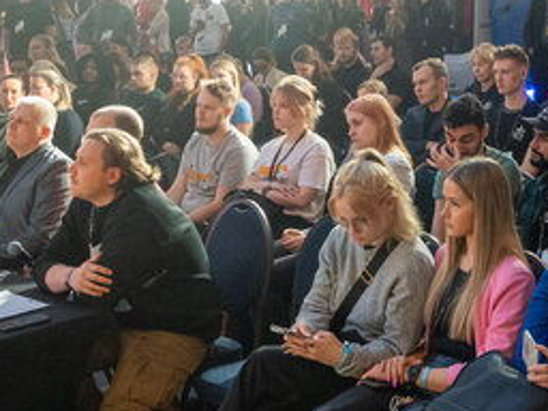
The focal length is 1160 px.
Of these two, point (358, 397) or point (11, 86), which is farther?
point (11, 86)

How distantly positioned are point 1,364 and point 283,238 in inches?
60.3

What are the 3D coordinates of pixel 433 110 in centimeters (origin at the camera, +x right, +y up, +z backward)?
(87, 52, -626)

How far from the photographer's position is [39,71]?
268 inches

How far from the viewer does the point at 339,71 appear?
29.2ft

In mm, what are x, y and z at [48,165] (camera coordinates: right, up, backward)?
(-933, 166, -5026)

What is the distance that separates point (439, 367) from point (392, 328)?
0.22 m

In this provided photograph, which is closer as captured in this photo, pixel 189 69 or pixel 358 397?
pixel 358 397

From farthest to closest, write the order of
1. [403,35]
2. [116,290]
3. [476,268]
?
[403,35], [116,290], [476,268]

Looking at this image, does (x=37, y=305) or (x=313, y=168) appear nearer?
(x=37, y=305)

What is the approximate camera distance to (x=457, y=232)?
126 inches

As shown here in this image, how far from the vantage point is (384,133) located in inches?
200

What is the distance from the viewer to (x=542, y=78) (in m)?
9.08

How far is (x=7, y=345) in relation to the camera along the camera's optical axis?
362 centimetres

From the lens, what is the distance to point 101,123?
572cm

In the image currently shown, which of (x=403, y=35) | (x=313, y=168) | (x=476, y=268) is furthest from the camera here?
(x=403, y=35)

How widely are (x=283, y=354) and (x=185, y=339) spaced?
713 millimetres

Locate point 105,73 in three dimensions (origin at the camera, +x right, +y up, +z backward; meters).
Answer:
(-1.26, 1.01, -9.09)

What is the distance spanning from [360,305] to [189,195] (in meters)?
2.46

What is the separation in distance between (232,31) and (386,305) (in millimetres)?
11240

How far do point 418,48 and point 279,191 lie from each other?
268 inches

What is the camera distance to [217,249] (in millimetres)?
4289

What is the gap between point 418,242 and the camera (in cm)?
347
